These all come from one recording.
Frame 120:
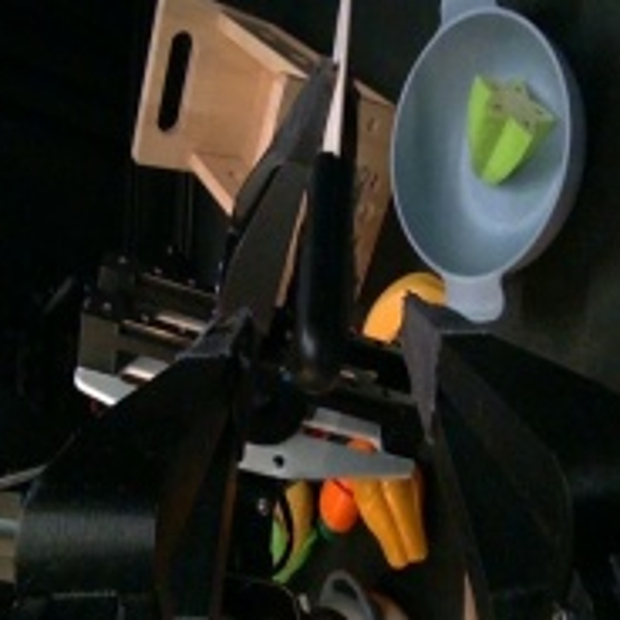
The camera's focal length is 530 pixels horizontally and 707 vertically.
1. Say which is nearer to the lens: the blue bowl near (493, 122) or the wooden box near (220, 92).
blue bowl
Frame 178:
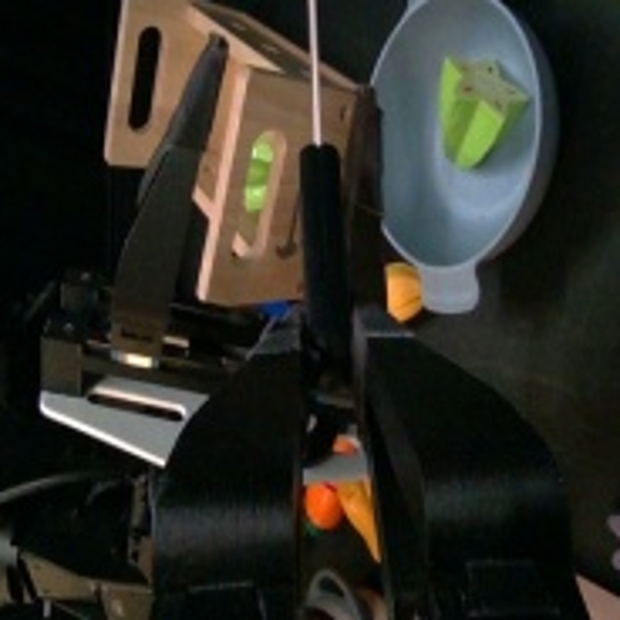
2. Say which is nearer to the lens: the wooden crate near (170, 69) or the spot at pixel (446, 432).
spot at pixel (446, 432)
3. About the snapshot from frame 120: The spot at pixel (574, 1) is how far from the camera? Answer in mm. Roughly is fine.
331
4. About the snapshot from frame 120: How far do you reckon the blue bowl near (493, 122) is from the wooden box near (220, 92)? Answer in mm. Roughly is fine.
325
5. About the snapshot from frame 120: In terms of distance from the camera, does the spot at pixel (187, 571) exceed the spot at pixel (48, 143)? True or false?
False.
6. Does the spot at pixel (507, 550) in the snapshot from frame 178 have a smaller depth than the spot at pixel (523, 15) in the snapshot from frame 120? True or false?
True.
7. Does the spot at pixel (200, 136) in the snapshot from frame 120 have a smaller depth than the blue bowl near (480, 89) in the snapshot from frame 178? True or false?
False.
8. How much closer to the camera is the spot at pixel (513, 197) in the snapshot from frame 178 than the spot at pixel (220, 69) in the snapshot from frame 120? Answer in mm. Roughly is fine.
216
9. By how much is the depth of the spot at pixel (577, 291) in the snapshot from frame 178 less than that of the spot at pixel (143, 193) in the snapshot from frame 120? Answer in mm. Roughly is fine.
531
